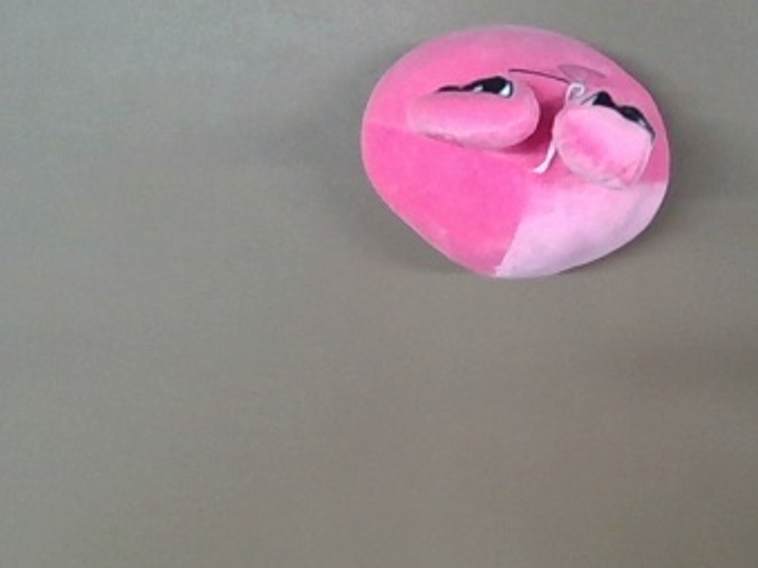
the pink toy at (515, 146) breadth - 0.179 metres.
